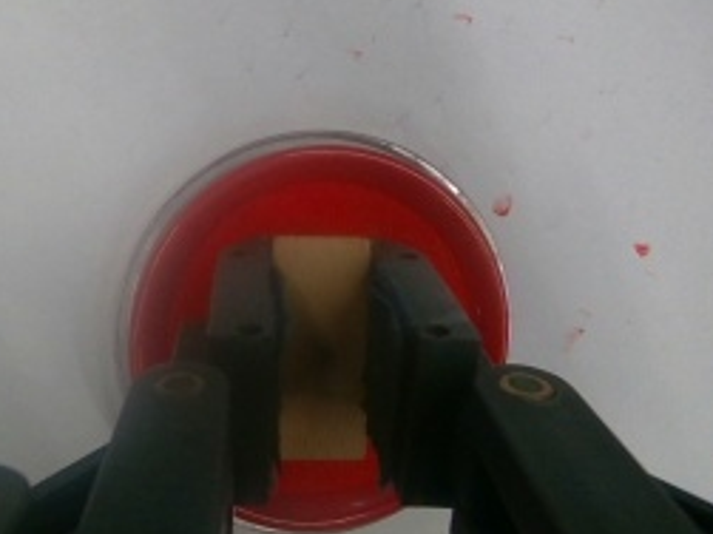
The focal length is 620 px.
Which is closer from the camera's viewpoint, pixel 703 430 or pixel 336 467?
pixel 336 467

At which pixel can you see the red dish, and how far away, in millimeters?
(319,200), 121 millimeters

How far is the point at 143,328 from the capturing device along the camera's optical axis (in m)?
0.11

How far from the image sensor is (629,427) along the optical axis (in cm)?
16.9

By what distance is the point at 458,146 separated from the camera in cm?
14.3

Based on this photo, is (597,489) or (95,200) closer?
(597,489)

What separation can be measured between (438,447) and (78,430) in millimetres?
80

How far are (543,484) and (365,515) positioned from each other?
0.253ft

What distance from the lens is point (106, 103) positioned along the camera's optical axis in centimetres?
11.5

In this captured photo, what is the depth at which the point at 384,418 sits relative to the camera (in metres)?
0.09

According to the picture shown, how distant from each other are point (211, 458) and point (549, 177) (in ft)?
0.38

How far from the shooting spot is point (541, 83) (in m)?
0.15

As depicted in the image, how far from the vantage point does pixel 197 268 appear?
0.373ft

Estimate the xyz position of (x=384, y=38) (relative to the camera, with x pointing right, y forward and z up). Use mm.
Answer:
(6, 134, 49)

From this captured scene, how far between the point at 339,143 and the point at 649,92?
0.273 feet

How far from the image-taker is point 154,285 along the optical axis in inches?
4.34

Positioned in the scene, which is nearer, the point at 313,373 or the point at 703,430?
the point at 313,373

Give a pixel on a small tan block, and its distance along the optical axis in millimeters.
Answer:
(322,345), 98 millimeters

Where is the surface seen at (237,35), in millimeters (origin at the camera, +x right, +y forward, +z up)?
(-24, 123, 47)
